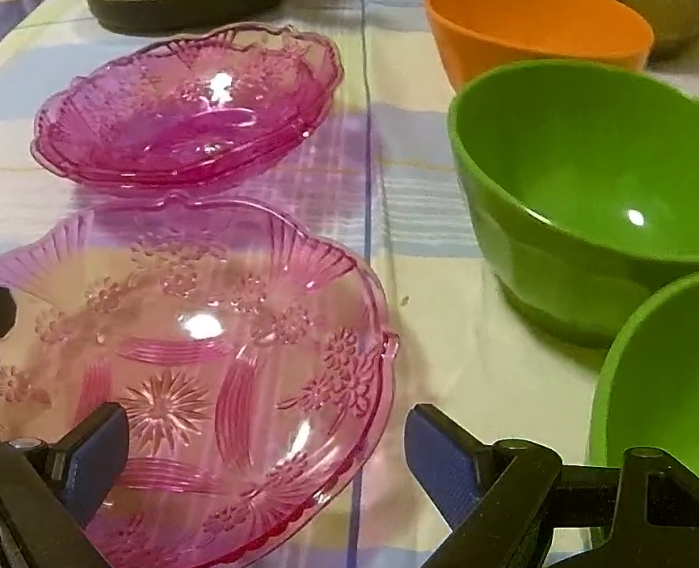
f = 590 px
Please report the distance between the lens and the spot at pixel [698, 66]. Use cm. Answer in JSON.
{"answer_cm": 46.4}

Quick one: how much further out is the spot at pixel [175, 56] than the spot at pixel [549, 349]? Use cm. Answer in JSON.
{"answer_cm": 13.7}

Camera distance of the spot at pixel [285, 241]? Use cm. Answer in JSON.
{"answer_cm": 25.5}

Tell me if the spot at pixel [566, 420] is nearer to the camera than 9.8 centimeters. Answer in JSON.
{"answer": false}

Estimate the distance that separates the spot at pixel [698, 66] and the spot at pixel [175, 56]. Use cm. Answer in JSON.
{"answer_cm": 45.4}

